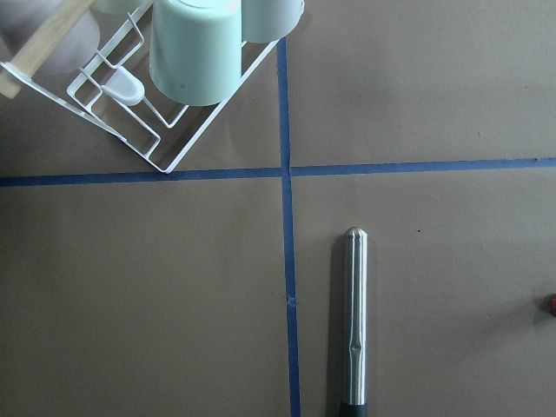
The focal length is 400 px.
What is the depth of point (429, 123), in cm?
42.4
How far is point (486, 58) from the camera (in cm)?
42.7
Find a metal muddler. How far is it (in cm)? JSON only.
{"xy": [354, 382], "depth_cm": 39.8}
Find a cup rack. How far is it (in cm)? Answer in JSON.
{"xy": [113, 91], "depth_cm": 26.1}
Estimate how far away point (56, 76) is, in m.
0.416
